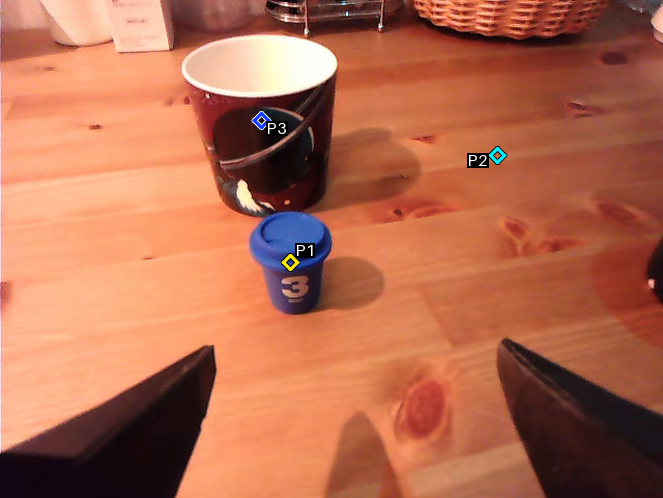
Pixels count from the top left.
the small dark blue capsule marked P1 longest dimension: 5 centimetres
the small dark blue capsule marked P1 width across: 3 centimetres
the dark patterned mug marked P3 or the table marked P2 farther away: the table
